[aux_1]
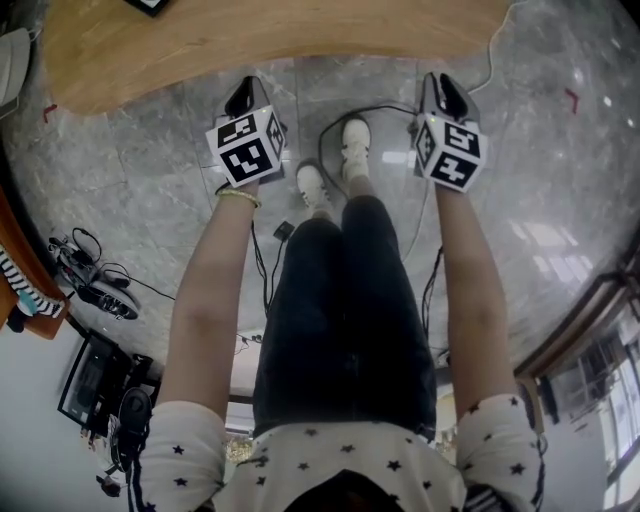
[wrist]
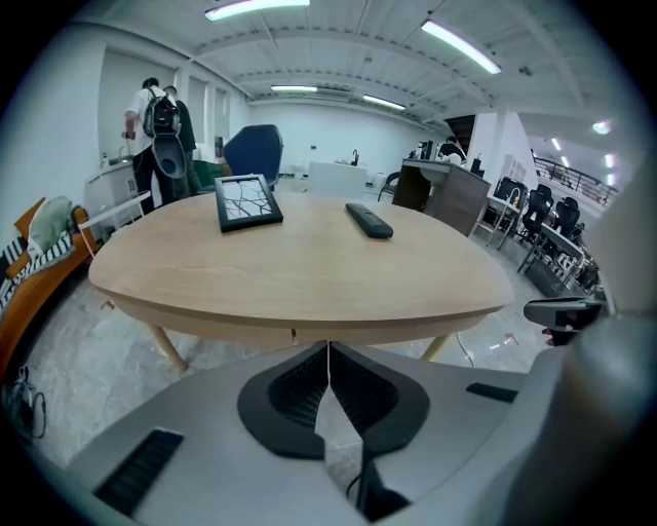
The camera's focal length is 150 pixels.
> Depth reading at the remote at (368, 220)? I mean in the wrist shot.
0.283 m
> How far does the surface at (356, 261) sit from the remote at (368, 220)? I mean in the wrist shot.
0.119 m
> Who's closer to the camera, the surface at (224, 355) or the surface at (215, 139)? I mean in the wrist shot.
the surface at (224, 355)
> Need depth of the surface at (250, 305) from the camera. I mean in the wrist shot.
0.127 m
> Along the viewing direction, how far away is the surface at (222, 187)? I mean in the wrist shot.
0.260 m
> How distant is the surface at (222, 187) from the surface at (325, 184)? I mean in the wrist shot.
1.821 m
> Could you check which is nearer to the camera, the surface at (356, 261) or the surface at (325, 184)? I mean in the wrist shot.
the surface at (356, 261)
